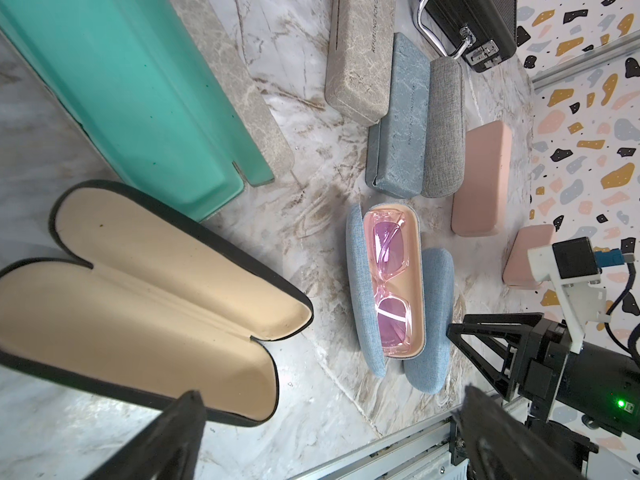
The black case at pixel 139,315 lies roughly 5.7 inches from the fingertips.
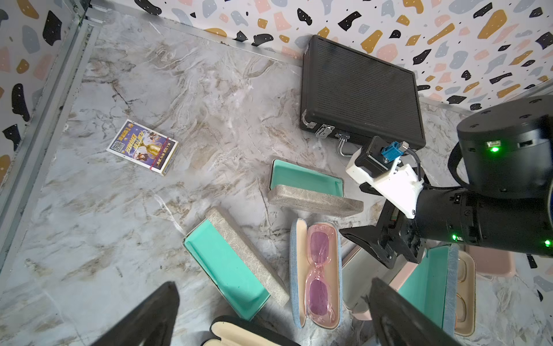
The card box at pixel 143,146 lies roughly 12.9 inches from the fingertips.
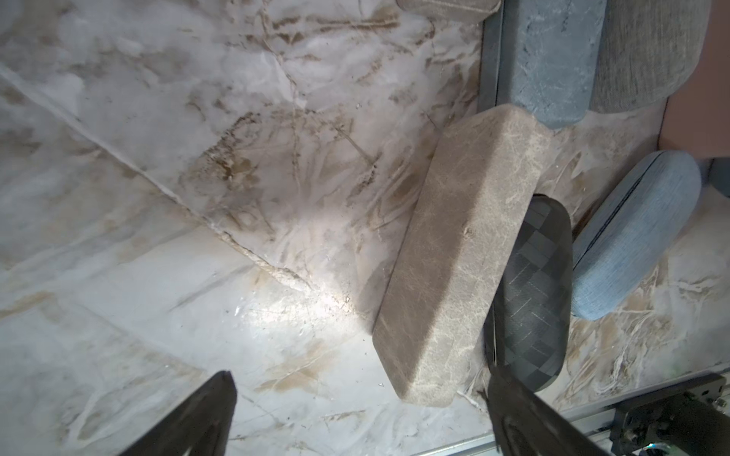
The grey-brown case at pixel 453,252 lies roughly 3.0 inches from the fingertips.
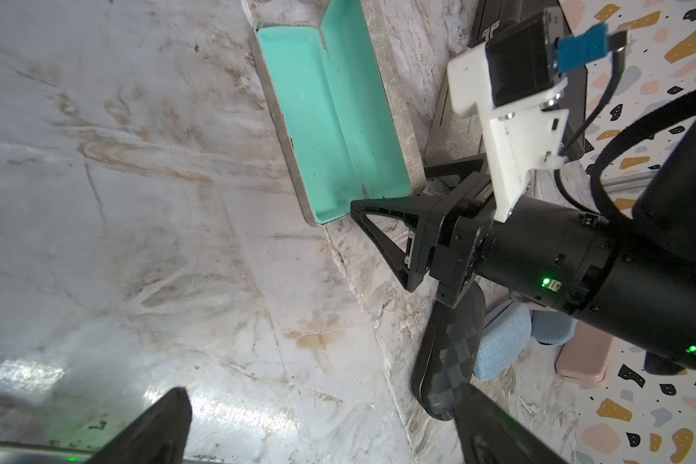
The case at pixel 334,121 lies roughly 9.2 inches from the fingertips.
